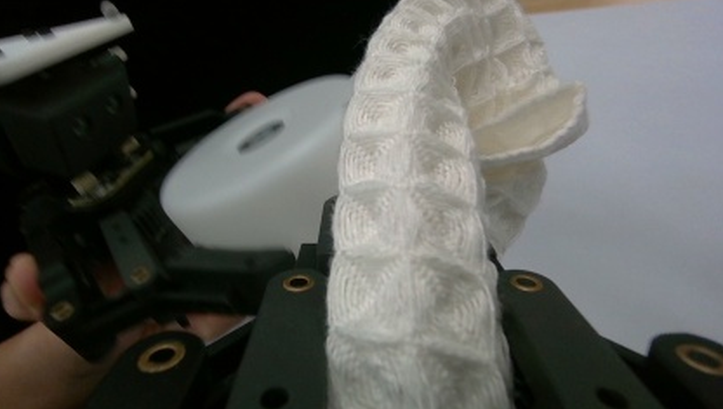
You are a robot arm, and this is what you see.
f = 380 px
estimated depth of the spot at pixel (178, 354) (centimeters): 6
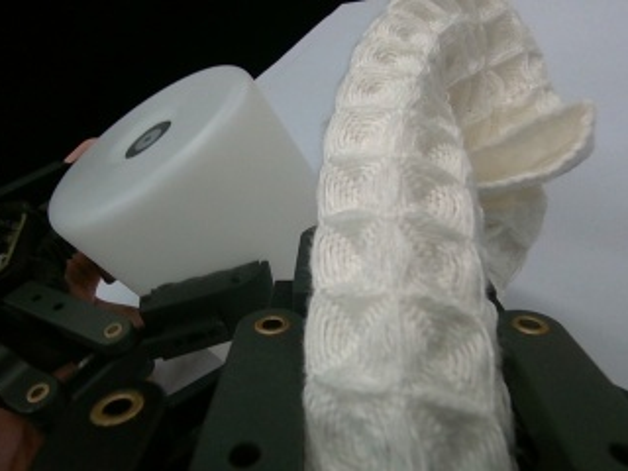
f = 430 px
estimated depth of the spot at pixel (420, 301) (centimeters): 6
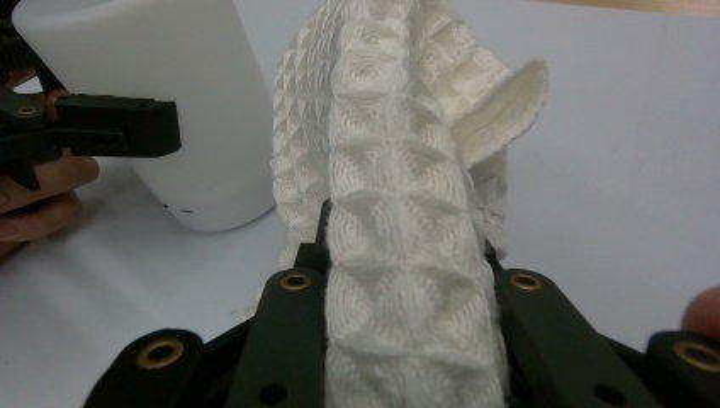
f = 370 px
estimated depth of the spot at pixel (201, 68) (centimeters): 15
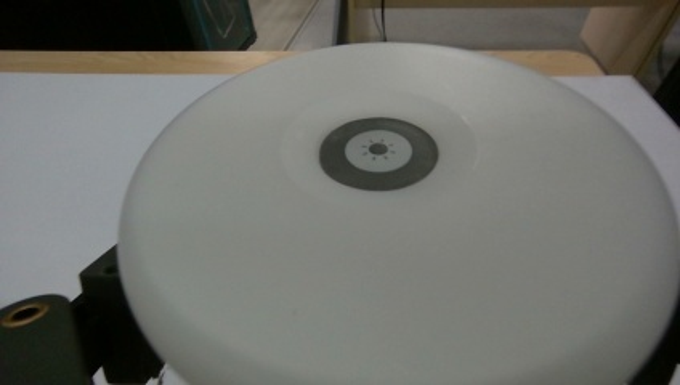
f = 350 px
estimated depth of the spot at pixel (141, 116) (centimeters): 30
